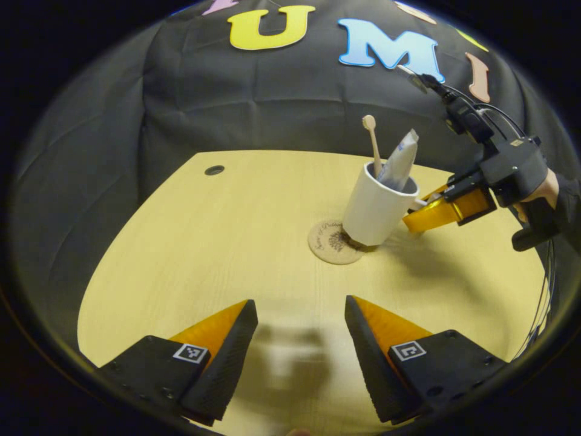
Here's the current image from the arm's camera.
Q: If I'm looking through this camera, how far away is the pale wooden table at (216, 243) (centimetres)? Just the number.
A: 30.6
Q: camera to the white cup distance pls
I need it in centimetres. Just the number.
A: 22.8
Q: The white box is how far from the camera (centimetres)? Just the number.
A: Not found
Q: Where in the image do you see a round coaster, and how far from the camera (in centimetres)?
A: (330, 243), 30.2 centimeters
Q: Give a pixel on the toothpaste tube, and its distance along the optical axis in centimetres.
A: (400, 160), 19.2 centimeters
Q: What's the camera depth reading for the surface at (250, 144) (centimetres)? Just the number.
A: 63.6
